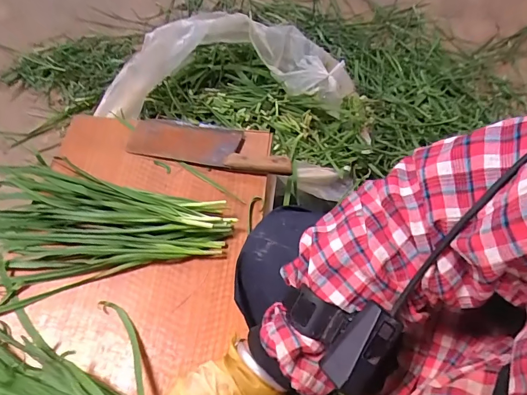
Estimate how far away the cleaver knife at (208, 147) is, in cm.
66.6
